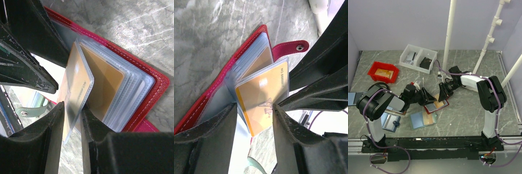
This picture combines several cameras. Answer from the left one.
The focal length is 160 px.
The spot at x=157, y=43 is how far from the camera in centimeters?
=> 11.1
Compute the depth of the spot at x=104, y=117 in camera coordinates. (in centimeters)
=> 13.7
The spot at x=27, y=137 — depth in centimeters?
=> 6.7
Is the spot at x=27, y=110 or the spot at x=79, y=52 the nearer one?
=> spot at x=79, y=52
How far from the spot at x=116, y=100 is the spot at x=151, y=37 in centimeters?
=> 5.2
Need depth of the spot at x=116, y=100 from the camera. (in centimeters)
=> 12.5
